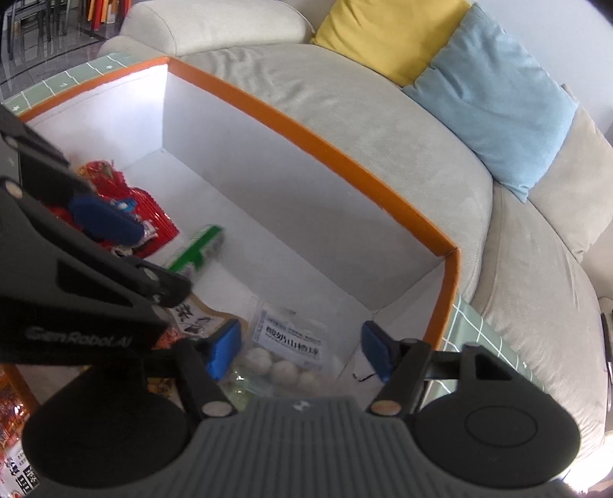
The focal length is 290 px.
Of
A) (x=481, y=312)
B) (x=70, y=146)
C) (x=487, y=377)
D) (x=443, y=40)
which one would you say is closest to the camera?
(x=487, y=377)

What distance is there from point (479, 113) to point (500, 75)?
142 mm

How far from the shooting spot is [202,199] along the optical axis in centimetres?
25.6

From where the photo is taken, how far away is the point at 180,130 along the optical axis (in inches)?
9.42

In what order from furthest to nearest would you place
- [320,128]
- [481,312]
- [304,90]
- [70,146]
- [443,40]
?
[443,40], [304,90], [320,128], [481,312], [70,146]

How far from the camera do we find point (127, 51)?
0.438m

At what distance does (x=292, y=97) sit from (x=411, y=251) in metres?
0.366

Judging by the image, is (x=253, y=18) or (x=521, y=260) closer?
(x=521, y=260)

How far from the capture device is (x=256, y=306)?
22.1 cm

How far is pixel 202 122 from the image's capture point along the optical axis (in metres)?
0.218

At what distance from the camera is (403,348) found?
0.305ft

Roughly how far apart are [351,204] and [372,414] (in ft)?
0.514

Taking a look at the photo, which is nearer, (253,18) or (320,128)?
(320,128)

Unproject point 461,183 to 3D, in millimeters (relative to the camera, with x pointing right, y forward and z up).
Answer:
(297, 466, 140)

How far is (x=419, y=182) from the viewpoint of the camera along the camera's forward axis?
0.410 m

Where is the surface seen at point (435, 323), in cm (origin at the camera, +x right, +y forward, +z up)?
(7.0, 13.8, -3.4)

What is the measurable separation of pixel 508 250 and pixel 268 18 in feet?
2.827

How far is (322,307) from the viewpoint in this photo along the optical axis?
0.785ft

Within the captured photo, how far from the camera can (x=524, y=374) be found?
28.6 centimetres

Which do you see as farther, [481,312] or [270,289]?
[481,312]

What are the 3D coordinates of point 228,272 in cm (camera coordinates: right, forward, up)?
(-6.0, 22.9, -1.1)

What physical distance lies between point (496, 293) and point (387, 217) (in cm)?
31.0

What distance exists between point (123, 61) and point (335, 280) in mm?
550
